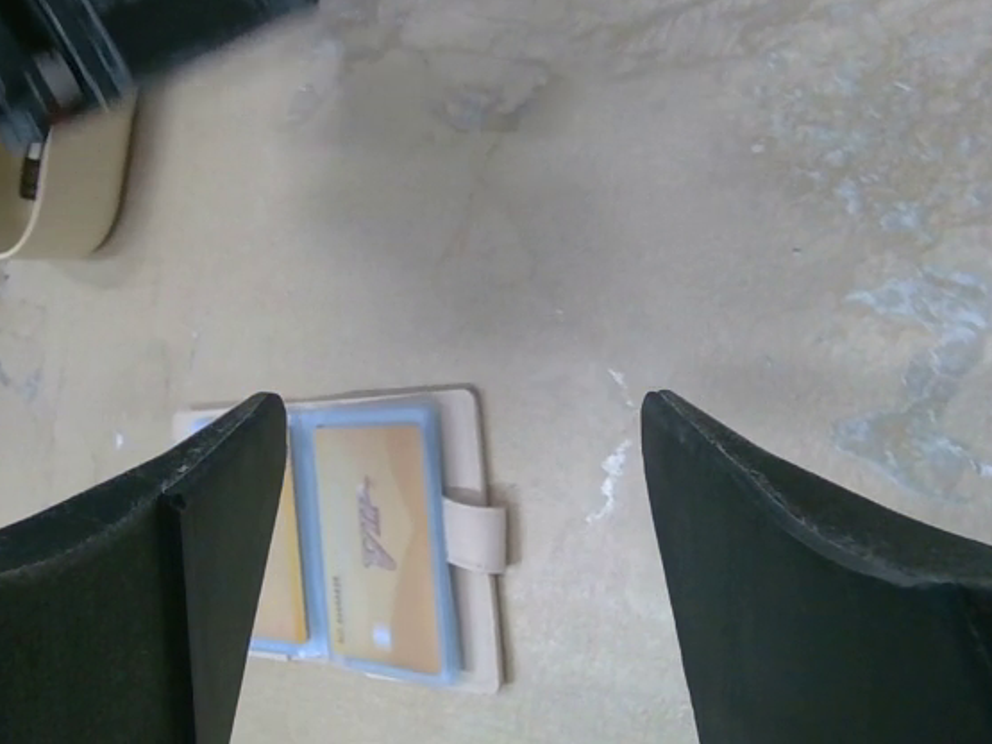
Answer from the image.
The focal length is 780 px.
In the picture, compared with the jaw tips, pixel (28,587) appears lower.
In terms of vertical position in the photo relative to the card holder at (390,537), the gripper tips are further up.
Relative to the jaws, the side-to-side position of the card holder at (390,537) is 27 mm left.
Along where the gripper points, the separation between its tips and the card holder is 35 mm.
